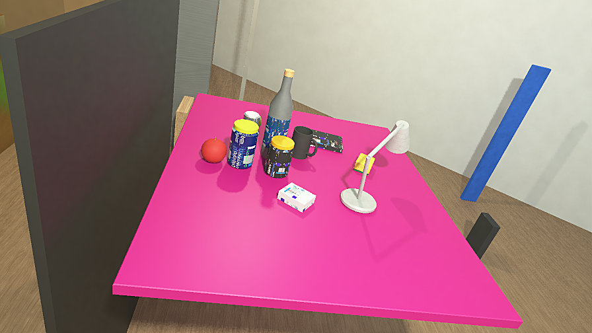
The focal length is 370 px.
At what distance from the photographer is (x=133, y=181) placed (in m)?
1.162

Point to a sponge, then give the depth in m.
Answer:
(361, 164), 1.297 m

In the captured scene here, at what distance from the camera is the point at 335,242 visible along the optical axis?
0.947 meters

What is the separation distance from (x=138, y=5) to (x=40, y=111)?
1.651ft

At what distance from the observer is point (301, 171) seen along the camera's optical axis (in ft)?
4.017

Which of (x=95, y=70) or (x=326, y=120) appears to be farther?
(x=326, y=120)

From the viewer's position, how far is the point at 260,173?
115.5 centimetres

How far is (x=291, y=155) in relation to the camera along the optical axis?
1128 mm

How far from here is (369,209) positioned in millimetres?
1090

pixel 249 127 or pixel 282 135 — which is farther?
pixel 282 135

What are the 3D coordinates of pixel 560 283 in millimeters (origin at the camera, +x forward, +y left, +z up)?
(2338, -1683, -746)

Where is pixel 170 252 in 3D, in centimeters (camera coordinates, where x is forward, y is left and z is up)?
(79.4, 27.0, -18.5)

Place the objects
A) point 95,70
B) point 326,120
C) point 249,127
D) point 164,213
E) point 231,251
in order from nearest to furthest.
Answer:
point 95,70
point 231,251
point 164,213
point 249,127
point 326,120

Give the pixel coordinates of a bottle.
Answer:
[279,113]

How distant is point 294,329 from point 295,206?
2.736ft

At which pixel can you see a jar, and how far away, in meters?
(242, 144), 1.098 meters

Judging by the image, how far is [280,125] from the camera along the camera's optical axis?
1.181 m

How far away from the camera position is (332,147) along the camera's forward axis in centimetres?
140.5

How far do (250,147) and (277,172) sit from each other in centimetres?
11.2

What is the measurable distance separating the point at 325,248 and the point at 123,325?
91.2cm
